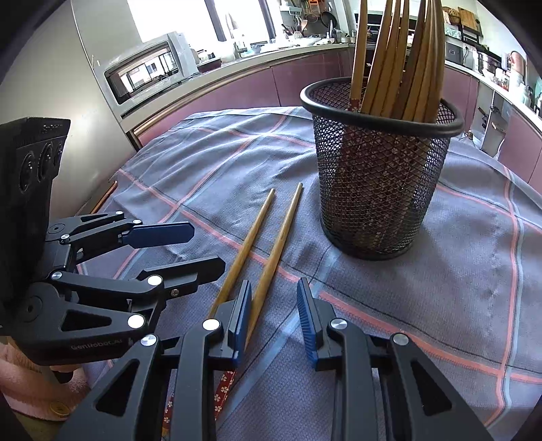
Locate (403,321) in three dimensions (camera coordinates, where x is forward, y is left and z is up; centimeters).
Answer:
(9.8, -7.8, -5.2)

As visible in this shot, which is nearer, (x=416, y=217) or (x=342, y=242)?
(x=416, y=217)

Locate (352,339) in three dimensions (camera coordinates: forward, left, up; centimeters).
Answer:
(6.8, -3.1, -4.0)

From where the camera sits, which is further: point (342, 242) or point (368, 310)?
point (342, 242)

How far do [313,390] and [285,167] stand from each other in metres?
0.192

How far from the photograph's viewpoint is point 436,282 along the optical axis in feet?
0.346

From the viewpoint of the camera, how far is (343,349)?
65 mm

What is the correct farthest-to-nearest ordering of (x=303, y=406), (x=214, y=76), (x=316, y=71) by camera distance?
(x=316, y=71), (x=214, y=76), (x=303, y=406)

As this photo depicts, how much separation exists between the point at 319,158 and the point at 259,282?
0.285 feet

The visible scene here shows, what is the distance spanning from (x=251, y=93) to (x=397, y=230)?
3.016 ft

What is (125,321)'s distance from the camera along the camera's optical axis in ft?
0.212

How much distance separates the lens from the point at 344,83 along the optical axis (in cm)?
10.6

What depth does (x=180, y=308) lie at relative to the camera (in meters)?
0.139

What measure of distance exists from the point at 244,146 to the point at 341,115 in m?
0.212

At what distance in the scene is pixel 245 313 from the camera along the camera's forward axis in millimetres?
93

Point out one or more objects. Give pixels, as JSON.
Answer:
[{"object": "mesh holder", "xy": [379, 189]}, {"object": "cloth-covered table", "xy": [474, 271]}]

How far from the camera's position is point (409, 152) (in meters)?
0.067

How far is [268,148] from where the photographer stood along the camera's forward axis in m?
0.238
